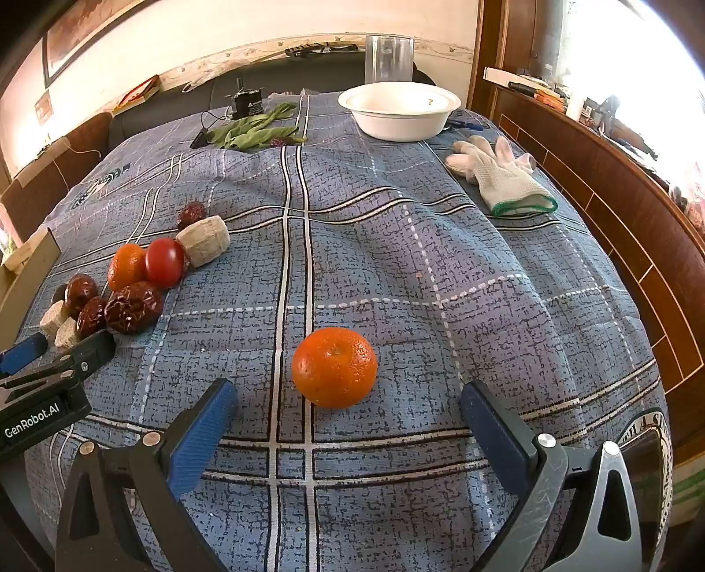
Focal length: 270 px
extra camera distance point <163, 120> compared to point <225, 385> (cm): 81
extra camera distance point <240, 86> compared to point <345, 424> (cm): 74
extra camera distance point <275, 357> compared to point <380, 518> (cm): 4
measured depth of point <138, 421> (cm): 9
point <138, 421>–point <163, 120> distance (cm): 155
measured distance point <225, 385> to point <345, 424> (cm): 5
